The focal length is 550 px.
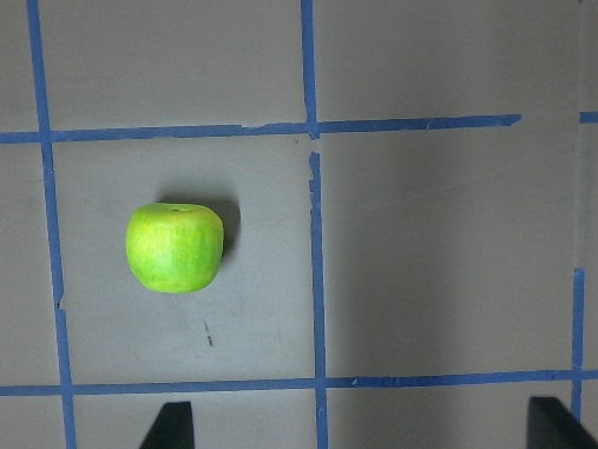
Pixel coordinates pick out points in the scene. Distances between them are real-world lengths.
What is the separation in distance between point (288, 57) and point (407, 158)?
13.8 cm

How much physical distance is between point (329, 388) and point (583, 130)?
12.93 inches

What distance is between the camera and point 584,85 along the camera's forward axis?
470mm

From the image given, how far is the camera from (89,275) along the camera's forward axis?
1.670ft

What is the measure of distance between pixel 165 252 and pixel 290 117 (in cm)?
16.1

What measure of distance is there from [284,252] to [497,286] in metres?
0.197

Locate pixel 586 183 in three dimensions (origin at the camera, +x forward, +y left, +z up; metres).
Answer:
(0.483, -0.258, 0.037)

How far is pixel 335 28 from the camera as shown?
470 mm

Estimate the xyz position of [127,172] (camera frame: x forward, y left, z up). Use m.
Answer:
(0.494, 0.153, 0.047)

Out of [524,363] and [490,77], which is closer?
[490,77]

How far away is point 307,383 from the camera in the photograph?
517 mm

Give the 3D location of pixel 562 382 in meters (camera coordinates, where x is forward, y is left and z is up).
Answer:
(0.510, -0.247, -0.149)

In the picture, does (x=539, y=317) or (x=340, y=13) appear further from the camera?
(x=539, y=317)

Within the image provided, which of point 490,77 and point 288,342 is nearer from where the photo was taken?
point 490,77

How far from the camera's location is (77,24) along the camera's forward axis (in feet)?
1.560

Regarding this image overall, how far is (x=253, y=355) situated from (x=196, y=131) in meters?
0.213

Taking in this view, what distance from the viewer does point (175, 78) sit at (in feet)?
1.576

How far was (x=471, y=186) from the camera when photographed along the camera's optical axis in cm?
48.6

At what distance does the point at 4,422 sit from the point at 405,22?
52.5cm

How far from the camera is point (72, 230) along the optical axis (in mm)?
503

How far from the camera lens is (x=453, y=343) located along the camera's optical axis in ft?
1.665
